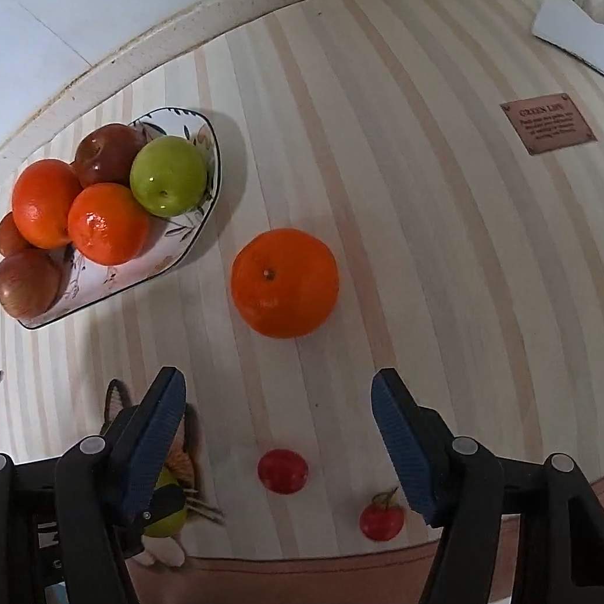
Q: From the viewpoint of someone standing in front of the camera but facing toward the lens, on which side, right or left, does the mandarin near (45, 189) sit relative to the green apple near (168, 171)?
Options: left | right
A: right
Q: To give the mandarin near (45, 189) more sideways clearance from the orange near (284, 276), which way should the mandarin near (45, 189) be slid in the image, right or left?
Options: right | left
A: left
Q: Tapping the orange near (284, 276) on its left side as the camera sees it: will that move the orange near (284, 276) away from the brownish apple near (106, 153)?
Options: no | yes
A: yes
